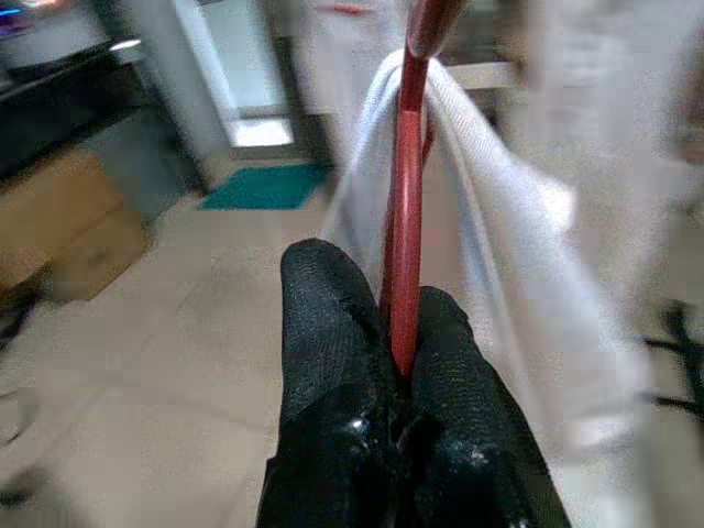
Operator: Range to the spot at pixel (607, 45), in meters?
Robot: I'd estimate 0.536 meters.
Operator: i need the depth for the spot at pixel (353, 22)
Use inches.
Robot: Estimated at 22.9 inches.
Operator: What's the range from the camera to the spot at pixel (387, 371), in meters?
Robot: About 0.062 meters.
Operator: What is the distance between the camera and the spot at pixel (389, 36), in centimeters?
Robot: About 55.1 centimeters.
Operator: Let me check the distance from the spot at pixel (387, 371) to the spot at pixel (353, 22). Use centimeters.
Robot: Straight line: 61.0 centimeters.
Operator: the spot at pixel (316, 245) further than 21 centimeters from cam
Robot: Nope.
